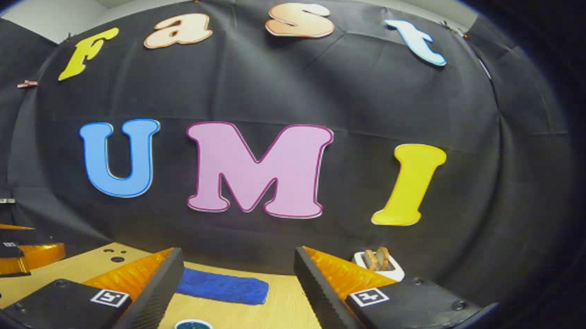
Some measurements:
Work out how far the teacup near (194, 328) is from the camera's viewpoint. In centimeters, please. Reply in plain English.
From the lens, the teacup near (194, 328) is about 30.8cm away.

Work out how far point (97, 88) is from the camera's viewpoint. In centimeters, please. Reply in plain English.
From the lens, point (97, 88) is about 43.3cm away.

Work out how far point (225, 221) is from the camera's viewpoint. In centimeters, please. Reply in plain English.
From the lens, point (225, 221) is about 54.2cm away.

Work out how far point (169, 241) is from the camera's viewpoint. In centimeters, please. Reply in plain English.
From the lens, point (169, 241) is about 54.9cm away.

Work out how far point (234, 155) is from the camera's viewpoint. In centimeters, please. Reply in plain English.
From the lens, point (234, 155) is about 51.1cm away.

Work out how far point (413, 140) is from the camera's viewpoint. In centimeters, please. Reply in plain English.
From the lens, point (413, 140) is about 53.2cm away.

